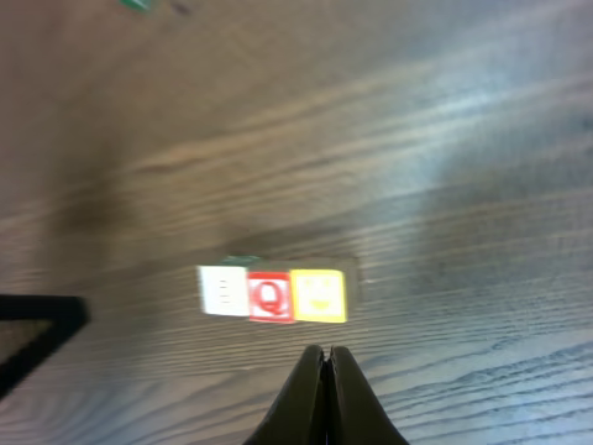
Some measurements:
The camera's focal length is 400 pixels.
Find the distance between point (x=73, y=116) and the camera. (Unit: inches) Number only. 12.4
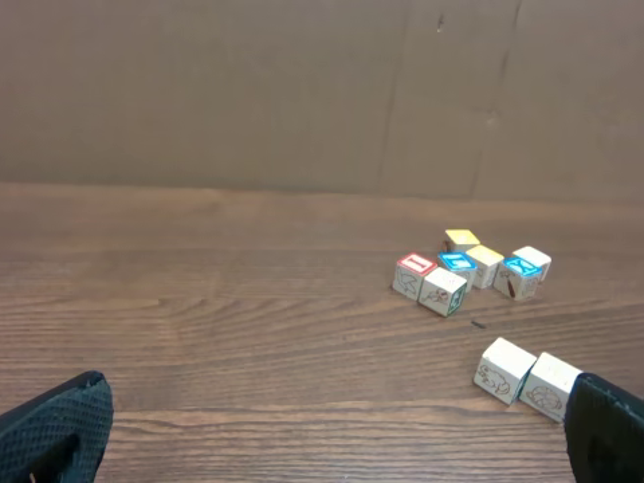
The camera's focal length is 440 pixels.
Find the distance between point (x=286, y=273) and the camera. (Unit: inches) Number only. 17.4
